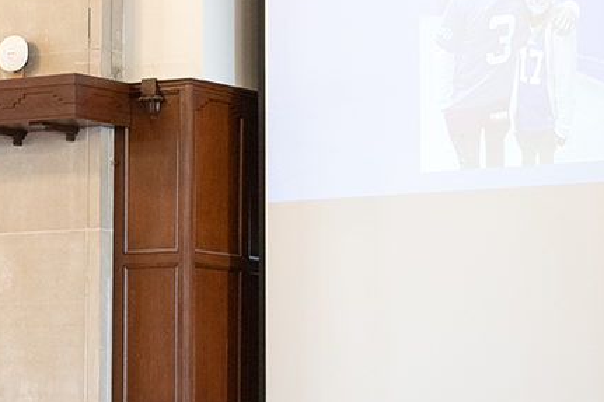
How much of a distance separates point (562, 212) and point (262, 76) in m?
2.14

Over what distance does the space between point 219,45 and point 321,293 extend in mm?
1568

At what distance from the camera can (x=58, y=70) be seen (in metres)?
10.1

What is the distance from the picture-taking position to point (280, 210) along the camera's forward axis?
1016cm

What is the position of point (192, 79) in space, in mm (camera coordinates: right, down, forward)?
(-622, -694, 10044)

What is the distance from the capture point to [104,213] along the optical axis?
10.1 m

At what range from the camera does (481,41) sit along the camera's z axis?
381 inches

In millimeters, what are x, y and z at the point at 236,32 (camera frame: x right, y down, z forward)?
(-389, -991, 10438)

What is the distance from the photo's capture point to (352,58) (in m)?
10.0

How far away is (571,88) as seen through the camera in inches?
371

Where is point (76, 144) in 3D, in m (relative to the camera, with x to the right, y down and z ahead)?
(-1.31, -0.33, 10.19)

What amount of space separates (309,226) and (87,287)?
51.8 inches

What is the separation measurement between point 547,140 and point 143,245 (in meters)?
2.36

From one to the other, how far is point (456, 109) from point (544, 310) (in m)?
1.19

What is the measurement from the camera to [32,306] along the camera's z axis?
1015 centimetres

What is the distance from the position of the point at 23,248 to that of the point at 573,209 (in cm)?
316

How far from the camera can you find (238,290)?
409 inches

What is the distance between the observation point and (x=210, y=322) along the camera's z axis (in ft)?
33.2
